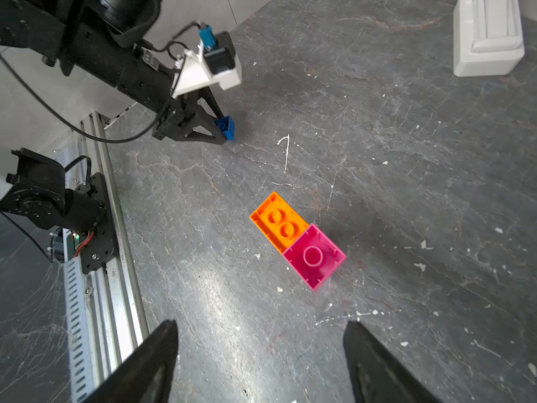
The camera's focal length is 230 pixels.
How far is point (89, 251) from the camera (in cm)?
40.7
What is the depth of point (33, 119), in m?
0.541
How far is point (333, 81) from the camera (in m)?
0.397
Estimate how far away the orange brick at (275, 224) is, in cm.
19.3
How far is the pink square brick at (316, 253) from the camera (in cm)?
15.8
